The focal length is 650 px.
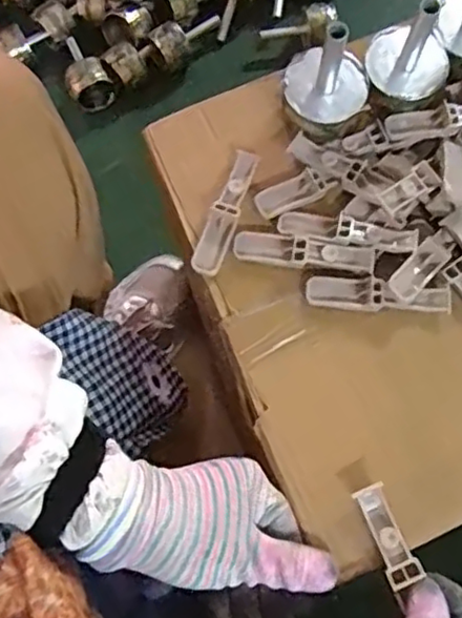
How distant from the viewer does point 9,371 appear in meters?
0.368

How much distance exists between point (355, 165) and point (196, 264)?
13.7cm

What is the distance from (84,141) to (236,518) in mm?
672

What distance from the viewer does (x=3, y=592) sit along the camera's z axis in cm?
34.3

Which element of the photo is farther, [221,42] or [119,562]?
[221,42]

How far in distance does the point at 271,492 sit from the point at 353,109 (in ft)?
0.891

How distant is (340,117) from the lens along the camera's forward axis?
46.1 centimetres

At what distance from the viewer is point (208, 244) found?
0.467 m

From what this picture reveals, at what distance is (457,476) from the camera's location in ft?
1.399

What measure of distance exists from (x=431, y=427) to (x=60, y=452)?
239mm

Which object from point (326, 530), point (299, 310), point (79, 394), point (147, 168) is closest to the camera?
point (79, 394)

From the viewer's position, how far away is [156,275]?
30.78 inches

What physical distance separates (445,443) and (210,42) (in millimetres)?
722

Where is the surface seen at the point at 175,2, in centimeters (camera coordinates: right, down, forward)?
(-8.0, -44.3, 90.5)

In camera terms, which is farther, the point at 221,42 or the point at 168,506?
the point at 221,42

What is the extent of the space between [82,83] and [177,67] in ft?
0.451

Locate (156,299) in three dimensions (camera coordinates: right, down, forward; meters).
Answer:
(-0.087, -0.013, 0.769)

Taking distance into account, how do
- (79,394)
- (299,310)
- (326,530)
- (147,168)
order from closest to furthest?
(79,394) → (326,530) → (299,310) → (147,168)

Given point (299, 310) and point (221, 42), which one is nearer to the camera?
point (299, 310)

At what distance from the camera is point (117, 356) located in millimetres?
521

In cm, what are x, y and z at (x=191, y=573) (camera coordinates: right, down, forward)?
(-2.2, 14.9, 38.3)

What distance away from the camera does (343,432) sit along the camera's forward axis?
434 millimetres

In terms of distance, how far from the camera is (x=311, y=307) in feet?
1.509
